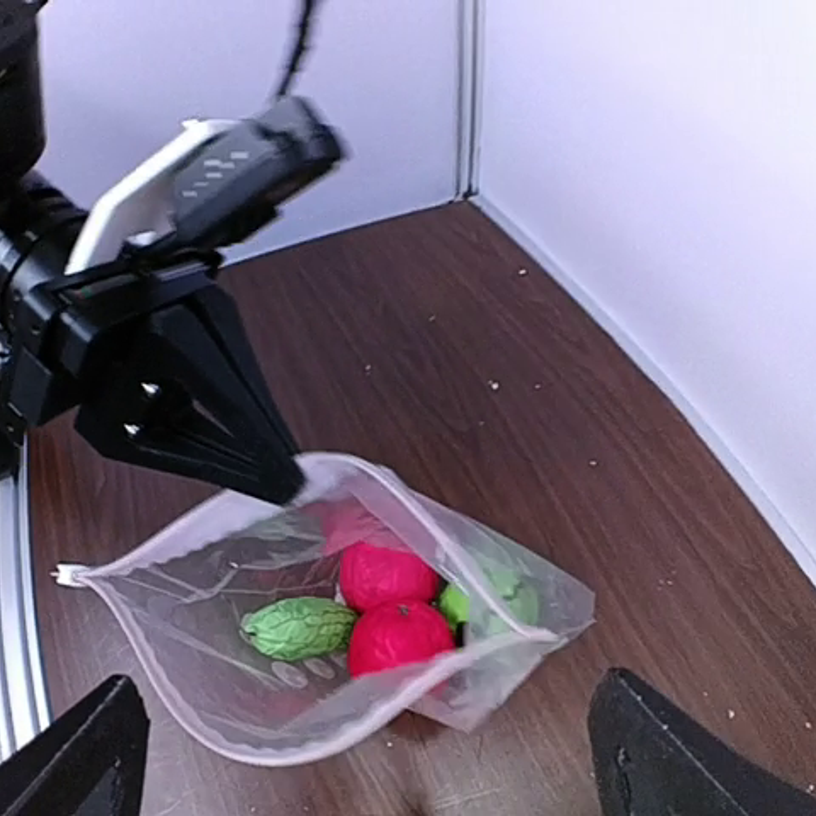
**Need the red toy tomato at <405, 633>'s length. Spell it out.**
Seven centimetres

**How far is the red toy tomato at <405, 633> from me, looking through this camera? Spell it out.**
Thirty-seven centimetres

